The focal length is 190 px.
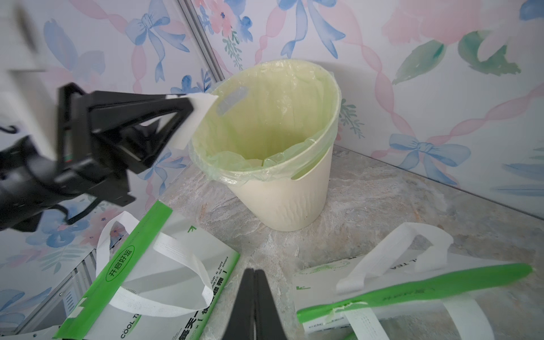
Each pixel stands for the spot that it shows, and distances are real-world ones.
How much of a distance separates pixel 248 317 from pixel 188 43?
0.78 meters

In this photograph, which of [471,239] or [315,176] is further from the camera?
[471,239]

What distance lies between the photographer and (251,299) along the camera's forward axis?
0.234 feet

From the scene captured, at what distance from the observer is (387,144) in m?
0.50

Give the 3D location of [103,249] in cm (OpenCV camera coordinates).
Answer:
(-30.2, 14.2, 36.7)

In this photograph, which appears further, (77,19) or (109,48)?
(109,48)

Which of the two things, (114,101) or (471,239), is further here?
(471,239)

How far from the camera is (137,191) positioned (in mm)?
701

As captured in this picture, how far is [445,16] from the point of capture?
0.29 m

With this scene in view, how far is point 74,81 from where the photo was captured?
0.47m

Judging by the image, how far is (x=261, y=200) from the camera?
344mm

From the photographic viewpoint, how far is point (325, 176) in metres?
0.37

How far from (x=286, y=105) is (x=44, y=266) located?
0.83 m

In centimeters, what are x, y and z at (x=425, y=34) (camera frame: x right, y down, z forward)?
(27.4, -20.9, 31.4)

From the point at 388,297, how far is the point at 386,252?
9.1cm

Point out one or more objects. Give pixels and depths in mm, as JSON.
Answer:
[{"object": "bags", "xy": [164, 264], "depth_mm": 329}, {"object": "marble tabletop", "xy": [383, 191], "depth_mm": 490}, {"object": "receipt", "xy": [194, 117], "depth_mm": 196}, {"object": "bin", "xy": [282, 200], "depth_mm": 340}]

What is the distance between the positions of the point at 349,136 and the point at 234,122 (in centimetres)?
34.3

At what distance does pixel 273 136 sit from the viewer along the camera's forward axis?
495mm
